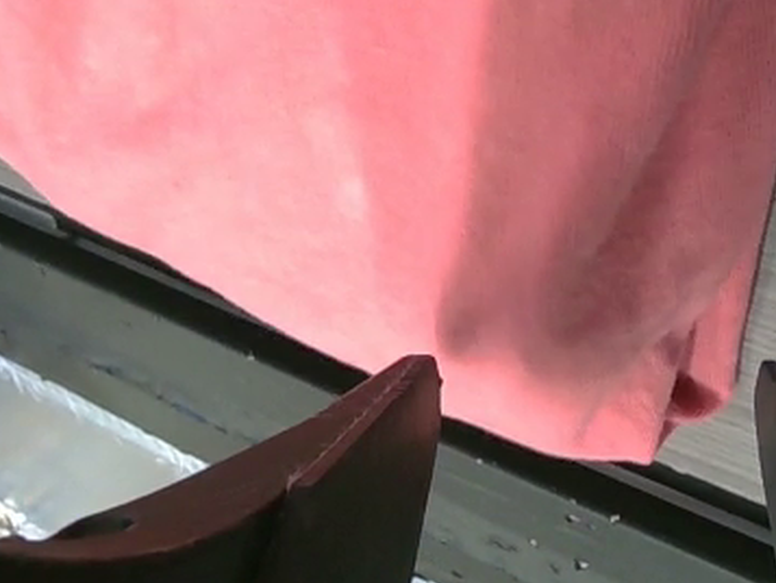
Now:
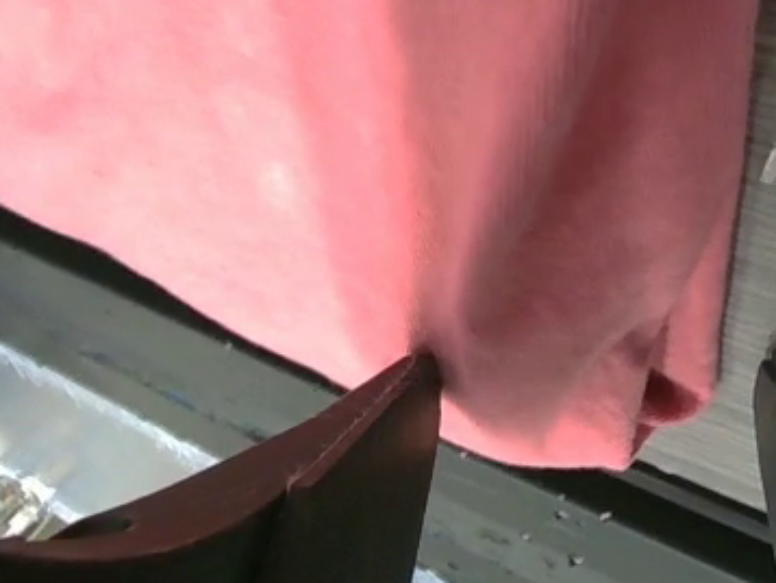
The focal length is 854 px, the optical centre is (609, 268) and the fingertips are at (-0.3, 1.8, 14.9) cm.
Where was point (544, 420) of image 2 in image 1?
[586, 413]
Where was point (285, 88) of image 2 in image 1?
[377, 111]
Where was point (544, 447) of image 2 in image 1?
[582, 438]
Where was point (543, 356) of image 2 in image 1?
[602, 352]
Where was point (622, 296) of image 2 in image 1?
[676, 298]
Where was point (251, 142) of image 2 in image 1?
[335, 159]
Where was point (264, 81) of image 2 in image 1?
[357, 105]
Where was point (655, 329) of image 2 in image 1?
[686, 331]
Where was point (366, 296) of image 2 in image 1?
[426, 300]
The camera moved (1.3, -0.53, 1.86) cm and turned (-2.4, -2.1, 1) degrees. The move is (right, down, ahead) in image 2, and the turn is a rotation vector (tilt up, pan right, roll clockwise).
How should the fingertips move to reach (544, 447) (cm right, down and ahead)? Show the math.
Match in image 1: (582, 438)
Lens distortion: small
Corrected for the turn = (582, 438) rotated by (2.4, 2.1, -1) degrees = (616, 401)
Disparity in x = 616 - 544 = 72 px
Pixels from centre = 616 - 609 = 7 px
Depth = (focal length * move right - pixels from centre * move ahead) / disparity = (854 * 1.3 - 7 * 1.86) / 72 = (1110.2 - 13.02) / 72 = 1097.18 / 72 = 15.2 cm
Right of the camera = (x - centre x) * depth / focal length = (544 - 609) * 15.2 / 854 = -1.2 cm
Down from the camera = (y - centre y) * depth / focal length = (447 - 268) * 15.2 / 854 = 3.2 cm
From the fingertips = (right, down, depth) - fingertips = (-1.2, 3.2, 15.2) - (-0.3, 1.8, 14.9) = (-0.9, 1.4, 0.3) cm
Would closing now pinch that exact spot? maybe
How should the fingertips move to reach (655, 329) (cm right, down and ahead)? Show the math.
Match in image 1: (686, 331)
Lens distortion: small
Corrected for the turn = (686, 331) rotated by (2.4, 2.1, -1) degrees = (718, 294)
Disparity in x = 718 - 655 = 63 px
Pixels from centre = 718 - 609 = 109 px
Depth = (focal length * move right - pixels from centre * move ahead) / disparity = (854 * 1.3 - 109 * 1.86) / 63 = (1110.2 - 202.74) / 63 = 907.46 / 63 = 14.4 cm
Right of the camera = (x - centre x) * depth / focal length = (655 - 609) * 14.4 / 854 = 0.8 cm
Down from the camera = (y - centre y) * depth / focal length = (329 - 268) * 14.4 / 854 = 1.0 cm
From the fingertips = (right, down, depth) - fingertips = (0.8, 1.0, 14.4) - (-0.3, 1.8, 14.9) = (1.1, -0.8, -0.5) cm
Would closing now pinch that exact spot? yes
